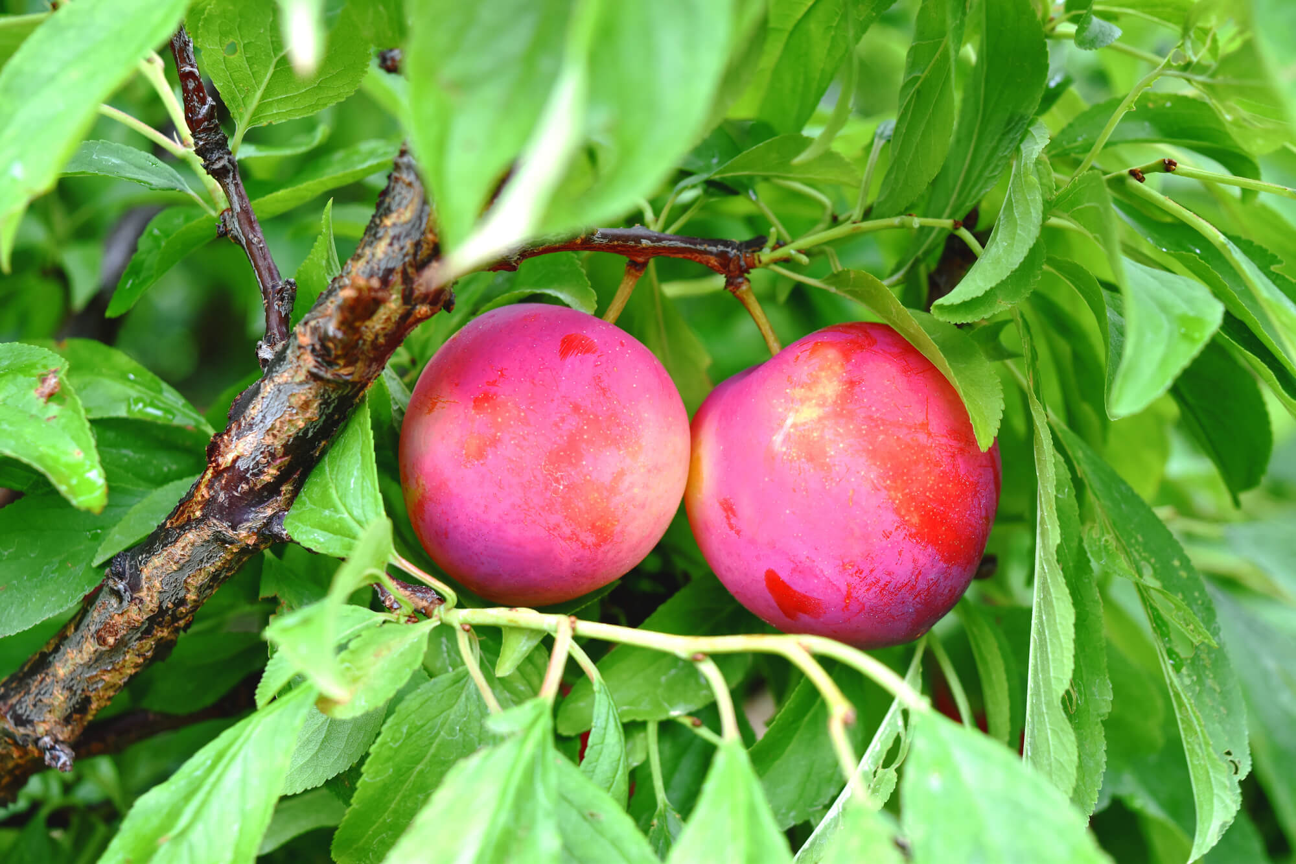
Query: Tell me the actual length of the green leaf @ 1048,603.
Result: roughly 7.3 cm
Query: narrower than 3 cm, the pink plum @ 842,487?
Result: no
Query: how far away is the brown branch @ 236,198 from the green leaf @ 1048,603
Result: roughly 14.5 cm
